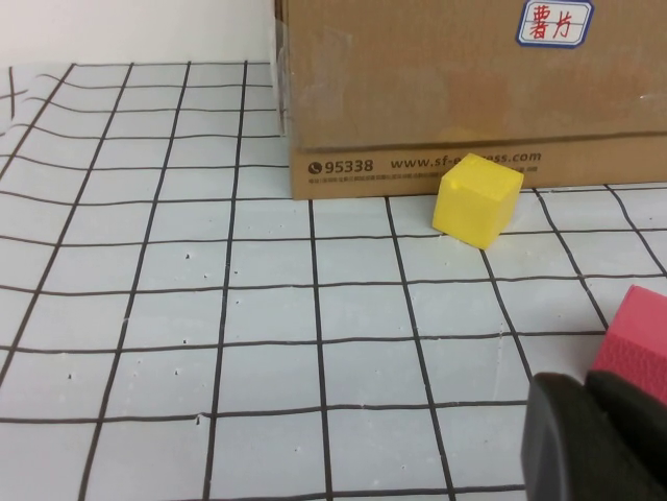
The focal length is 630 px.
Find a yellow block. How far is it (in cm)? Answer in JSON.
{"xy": [477, 197], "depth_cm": 35.1}
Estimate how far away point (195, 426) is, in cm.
27.6
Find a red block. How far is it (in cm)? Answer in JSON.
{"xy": [637, 344], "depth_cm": 26.9}
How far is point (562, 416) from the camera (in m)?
0.09
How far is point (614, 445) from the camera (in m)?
0.08
